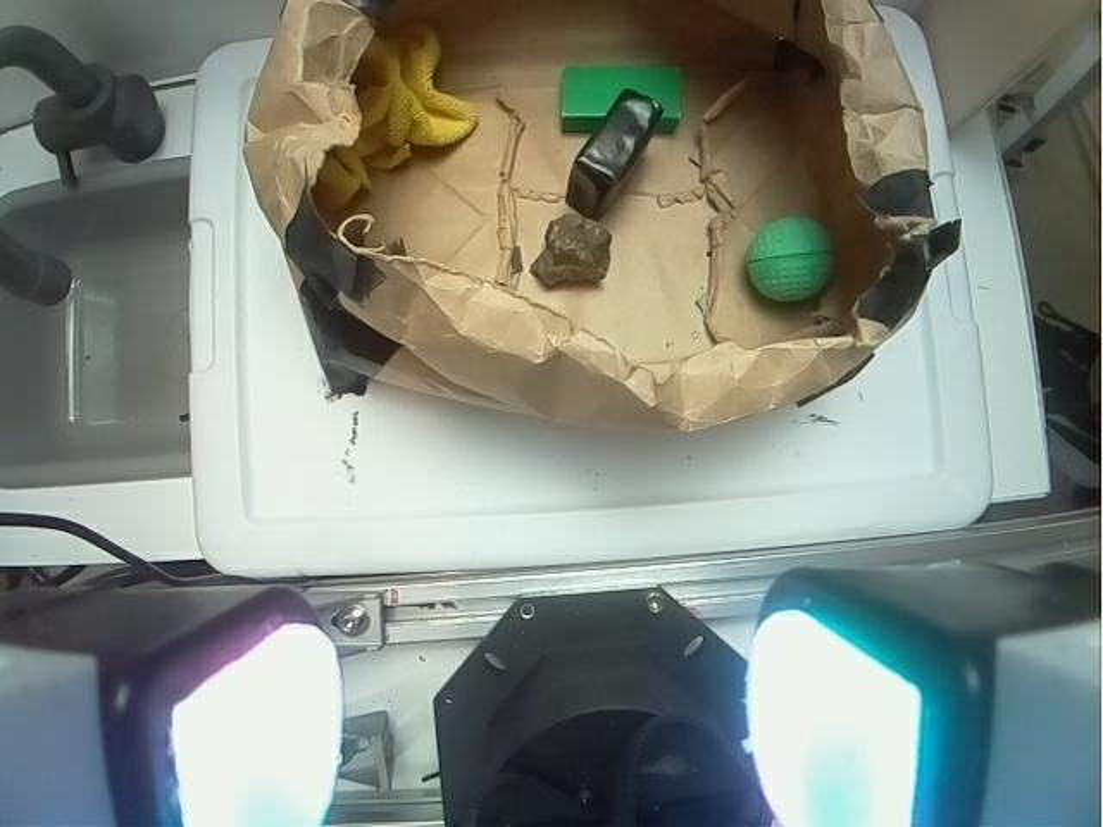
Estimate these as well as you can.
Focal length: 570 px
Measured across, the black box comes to 0.023 metres.
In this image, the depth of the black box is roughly 0.263 metres.
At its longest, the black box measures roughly 0.061 metres.
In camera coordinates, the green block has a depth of 0.288 metres.
